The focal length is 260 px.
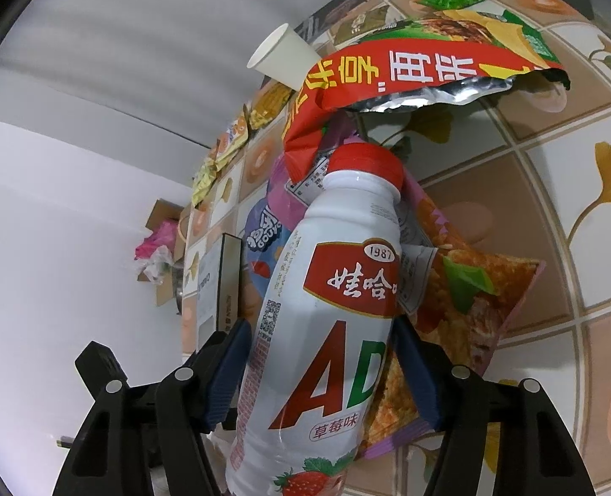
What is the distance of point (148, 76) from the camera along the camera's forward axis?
0.762 m

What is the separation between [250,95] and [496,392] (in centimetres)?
117.7

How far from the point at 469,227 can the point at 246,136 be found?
305 mm

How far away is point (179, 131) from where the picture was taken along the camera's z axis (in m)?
1.075

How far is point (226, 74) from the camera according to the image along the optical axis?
33.49 inches

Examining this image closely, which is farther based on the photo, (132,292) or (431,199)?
(132,292)

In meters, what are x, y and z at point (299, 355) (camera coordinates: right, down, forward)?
(-0.003, 0.038, 0.086)

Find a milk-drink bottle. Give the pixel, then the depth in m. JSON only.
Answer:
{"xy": [322, 339], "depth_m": 0.086}

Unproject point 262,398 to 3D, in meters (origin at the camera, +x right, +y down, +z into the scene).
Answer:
(-0.017, 0.057, 0.087)

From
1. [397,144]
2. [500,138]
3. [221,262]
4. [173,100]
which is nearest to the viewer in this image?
[500,138]

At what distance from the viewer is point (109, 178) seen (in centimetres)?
89.5

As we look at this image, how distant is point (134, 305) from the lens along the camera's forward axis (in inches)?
47.90

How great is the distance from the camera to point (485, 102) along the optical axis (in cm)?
9.8

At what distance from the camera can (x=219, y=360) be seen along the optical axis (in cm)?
8.1

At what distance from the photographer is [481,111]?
0.099 m

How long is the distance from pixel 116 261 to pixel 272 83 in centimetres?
142.6

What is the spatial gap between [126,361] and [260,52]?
1.496m

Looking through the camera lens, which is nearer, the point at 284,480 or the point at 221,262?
the point at 284,480
